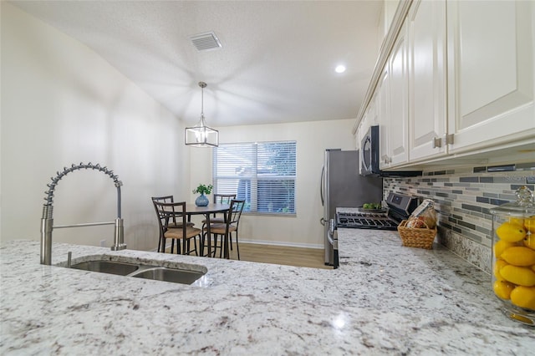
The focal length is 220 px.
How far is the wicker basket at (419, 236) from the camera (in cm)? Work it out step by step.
Edges: (397, 229), (434, 241)
Actual size ≈ 21.9 cm
Size in pixels = √((434 − 397)² + (241 − 229)²) = 39 px
Distance = focal length × actual size ÷ size in pixels = 220 × 21.9 ÷ 39 = 123.5 cm
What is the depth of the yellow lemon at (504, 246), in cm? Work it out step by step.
Edges: (495, 257), (512, 243)
Actual size ≈ 6.3 cm
Size in pixels = √((512 − 495)² + (257 − 243)²) = 22 px
Distance = focal length × actual size ÷ size in pixels = 220 × 6.3 ÷ 22 = 63.0 cm
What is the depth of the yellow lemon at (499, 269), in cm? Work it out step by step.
Edges: (500, 259), (498, 280)
Actual size ≈ 6.0 cm
Size in pixels = √((500 − 498)² + (280 − 259)²) = 21 px
Distance = focal length × actual size ÷ size in pixels = 220 × 6.0 ÷ 21 = 62.9 cm
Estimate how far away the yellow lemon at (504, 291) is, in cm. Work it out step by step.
Edges: (493, 285), (511, 292)
Actual size ≈ 5.5 cm
Size in pixels = √((511 − 493)² + (292 − 285)²) = 19 px
Distance = focal length × actual size ÷ size in pixels = 220 × 5.5 ÷ 19 = 63.7 cm
